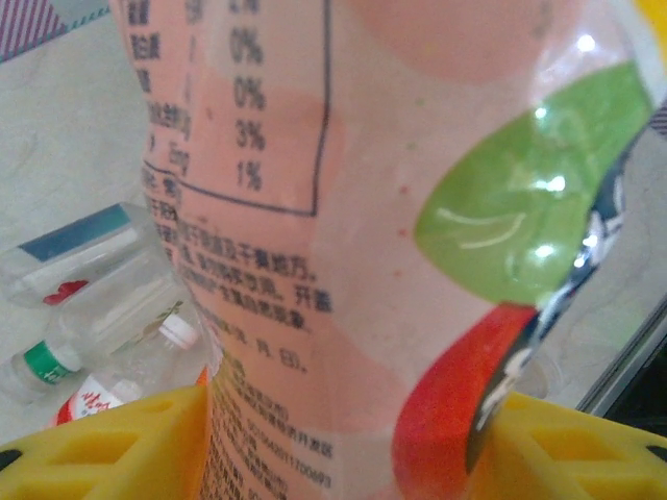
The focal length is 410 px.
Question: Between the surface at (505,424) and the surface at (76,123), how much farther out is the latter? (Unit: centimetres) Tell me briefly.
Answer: by 39.3cm

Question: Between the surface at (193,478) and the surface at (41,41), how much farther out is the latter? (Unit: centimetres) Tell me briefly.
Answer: by 44.1cm

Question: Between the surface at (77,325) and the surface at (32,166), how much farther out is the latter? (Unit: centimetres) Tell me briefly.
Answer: by 10.7cm

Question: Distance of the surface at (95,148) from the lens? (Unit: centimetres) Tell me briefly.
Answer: Approximately 45.1cm.

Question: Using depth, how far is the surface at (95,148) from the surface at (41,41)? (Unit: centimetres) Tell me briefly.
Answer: approx 20.5cm

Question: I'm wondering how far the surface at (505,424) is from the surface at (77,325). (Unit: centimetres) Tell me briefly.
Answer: Close to 35.3cm.

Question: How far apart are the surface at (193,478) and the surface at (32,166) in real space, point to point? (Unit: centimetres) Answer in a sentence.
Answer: I get 48.2cm.

